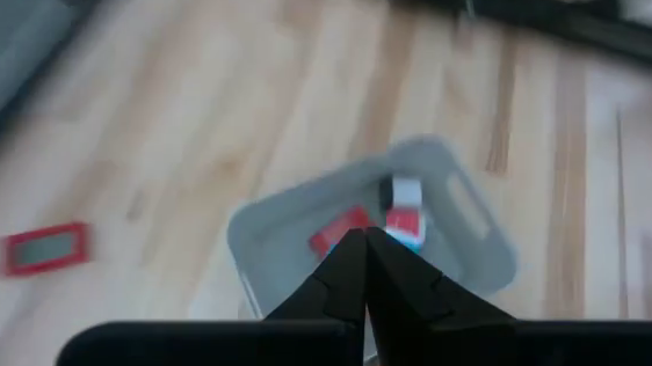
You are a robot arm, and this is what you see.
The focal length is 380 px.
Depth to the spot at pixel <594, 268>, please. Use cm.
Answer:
36.5cm
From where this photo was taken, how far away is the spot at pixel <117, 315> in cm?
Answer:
31.3cm
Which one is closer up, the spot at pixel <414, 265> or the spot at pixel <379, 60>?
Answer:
the spot at pixel <414, 265>
